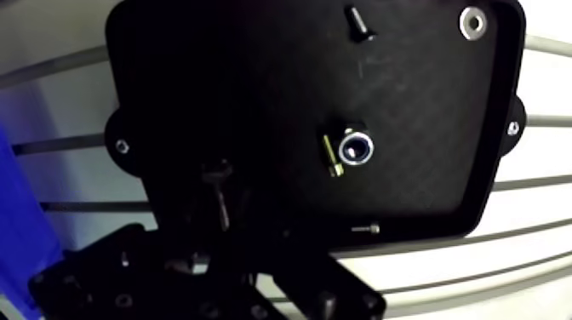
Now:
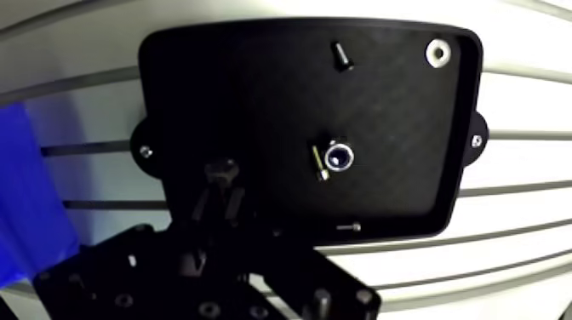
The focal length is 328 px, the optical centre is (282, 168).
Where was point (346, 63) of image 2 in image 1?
[364, 32]
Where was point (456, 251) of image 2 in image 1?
[481, 250]
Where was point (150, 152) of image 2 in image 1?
[127, 148]
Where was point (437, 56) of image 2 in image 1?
[471, 27]
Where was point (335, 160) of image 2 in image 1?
[351, 152]
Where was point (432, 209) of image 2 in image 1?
[460, 207]
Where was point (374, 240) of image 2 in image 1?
[393, 243]
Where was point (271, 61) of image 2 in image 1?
[270, 31]
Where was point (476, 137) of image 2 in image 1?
[513, 124]
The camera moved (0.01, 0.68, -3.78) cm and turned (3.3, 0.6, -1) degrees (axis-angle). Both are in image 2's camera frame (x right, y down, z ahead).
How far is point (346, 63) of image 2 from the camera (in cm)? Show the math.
Same point in image 1: (364, 32)
Lens distortion: too large to triangulate
Estimated depth ≈ 17.3 cm
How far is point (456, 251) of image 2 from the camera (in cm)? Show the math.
Same point in image 1: (481, 250)
Lens distortion: too large to triangulate
Estimated depth ≈ 25.9 cm
